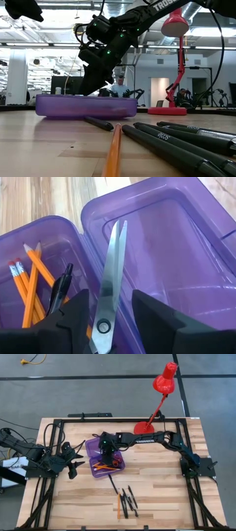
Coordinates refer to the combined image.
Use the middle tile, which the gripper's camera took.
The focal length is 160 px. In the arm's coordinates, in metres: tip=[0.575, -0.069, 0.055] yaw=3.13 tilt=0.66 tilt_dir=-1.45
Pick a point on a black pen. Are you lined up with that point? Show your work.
Black pen: pixel (60, 284)
Going straight down, the gripper lands at: (110, 297)
Offset right in the image ≈ -0.047 m
Offset up in the image ≈ 0.014 m
Image right, in the arm's axes = (cos(yaw), sin(yaw)) = (cos(3.13), sin(3.13)) = (-1.000, 0.012)
Image up, in the arm's axes = (-sin(yaw), cos(yaw)) = (-0.012, -1.000)
Move = offset right × image right + offset up × image up = -0.047 × (-1.000, 0.012) + 0.014 × (-0.012, -1.000) = (0.047, -0.015) m
Goal = tip + move = (0.575, -0.069) + (0.047, -0.015) = (0.622, -0.084) m
Distance to move = √(0.047² + (-0.015)²) = 0.049 m
Lined up (within 0.02 m)? 0.049 ≥ 0.02, so no
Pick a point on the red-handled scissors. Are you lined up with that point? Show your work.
Red-handled scissors: pixel (113, 262)
Going straight down, the gripper lands at: (110, 297)
Offset right in the image ≈ 0.002 m
Offset up in the image ≈ 0.025 m
Image right, in the arm's axes = (cos(yaw), sin(yaw)) = (cos(3.13), sin(3.13)) = (-1.000, 0.012)
Image up, in the arm's axes = (-sin(yaw), cos(yaw)) = (-0.012, -1.000)
Move = offset right × image right + offset up × image up = 0.002 × (-1.000, 0.012) + 0.025 × (-0.012, -1.000) = (-0.002, -0.025) m
Goal = tip + move = (0.575, -0.069) + (-0.002, -0.025) = (0.573, -0.094) m
Distance to move = √((-0.002)² + (-0.025)²) = 0.025 m
Lined up (within 0.02 m)? 0.025 ≥ 0.02, so no
